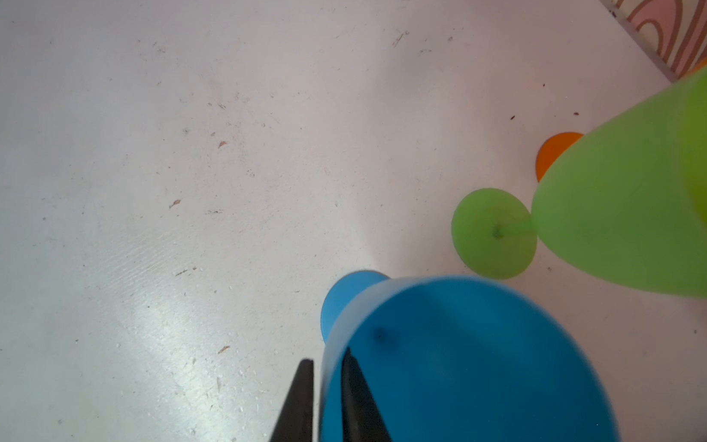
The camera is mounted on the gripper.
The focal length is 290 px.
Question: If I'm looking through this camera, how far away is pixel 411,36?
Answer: approx. 11.5 in

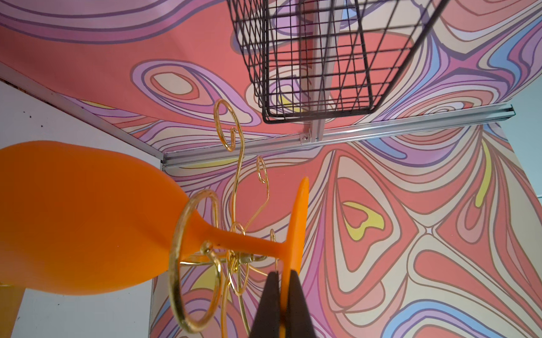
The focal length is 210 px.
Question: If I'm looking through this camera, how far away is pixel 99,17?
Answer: approx. 10.7 in

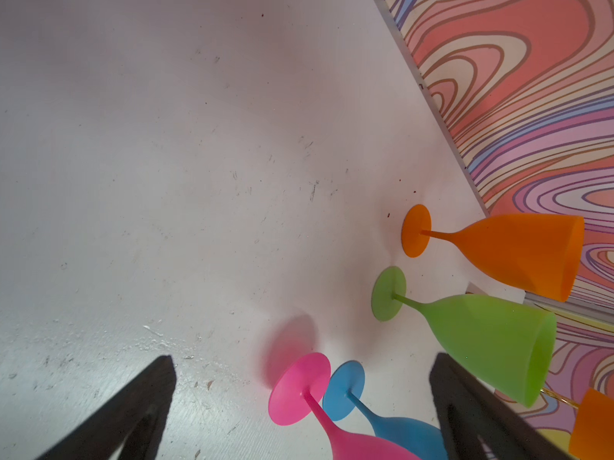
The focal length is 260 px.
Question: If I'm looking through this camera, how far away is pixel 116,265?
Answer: approx. 7.1 in

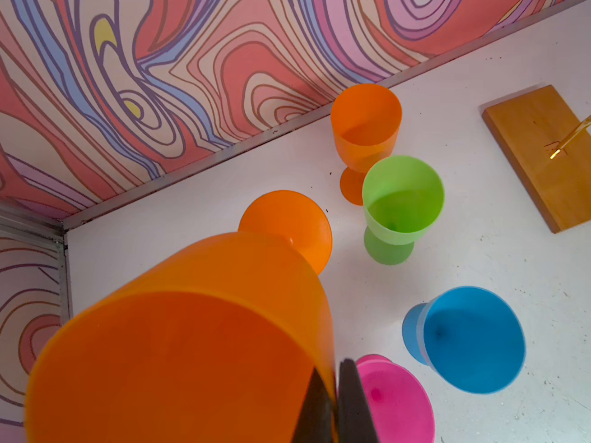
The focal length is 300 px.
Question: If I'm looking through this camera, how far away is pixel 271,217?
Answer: approx. 9.4 in

